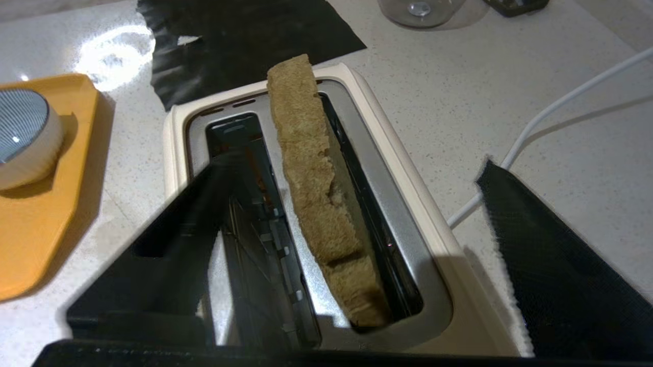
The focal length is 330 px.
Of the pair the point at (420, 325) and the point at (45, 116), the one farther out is the point at (45, 116).
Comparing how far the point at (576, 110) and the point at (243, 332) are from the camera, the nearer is the point at (243, 332).
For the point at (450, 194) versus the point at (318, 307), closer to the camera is the point at (318, 307).
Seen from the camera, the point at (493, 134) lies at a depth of 0.37 meters.
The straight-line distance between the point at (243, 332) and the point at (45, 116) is 0.37 meters.
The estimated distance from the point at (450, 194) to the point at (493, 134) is 0.10 meters.
